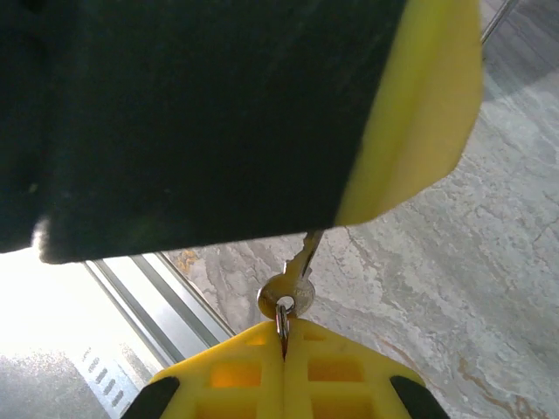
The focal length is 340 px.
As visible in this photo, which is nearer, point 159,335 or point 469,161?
point 469,161

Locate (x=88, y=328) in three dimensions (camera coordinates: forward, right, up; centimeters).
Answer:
(27.6, -15.7, -9.8)

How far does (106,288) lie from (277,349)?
238 millimetres

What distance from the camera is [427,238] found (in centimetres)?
17.0

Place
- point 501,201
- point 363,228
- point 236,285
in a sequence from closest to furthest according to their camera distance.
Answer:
point 501,201
point 363,228
point 236,285

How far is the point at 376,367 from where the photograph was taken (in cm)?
6.6

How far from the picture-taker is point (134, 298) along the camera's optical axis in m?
0.255

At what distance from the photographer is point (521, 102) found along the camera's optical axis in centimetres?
15.3

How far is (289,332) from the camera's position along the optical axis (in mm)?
83

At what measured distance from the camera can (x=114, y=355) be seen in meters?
0.264

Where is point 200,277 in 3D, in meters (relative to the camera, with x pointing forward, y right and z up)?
(0.225, -0.053, -0.045)

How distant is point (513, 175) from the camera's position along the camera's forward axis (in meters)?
0.155

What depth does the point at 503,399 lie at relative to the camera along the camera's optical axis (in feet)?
0.515

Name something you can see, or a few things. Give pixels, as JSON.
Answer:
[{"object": "key", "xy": [288, 292]}]

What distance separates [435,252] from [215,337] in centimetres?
14.7

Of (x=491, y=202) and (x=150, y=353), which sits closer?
(x=491, y=202)

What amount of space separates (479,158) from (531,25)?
0.202ft

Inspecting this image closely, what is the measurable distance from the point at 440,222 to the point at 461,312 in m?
0.044
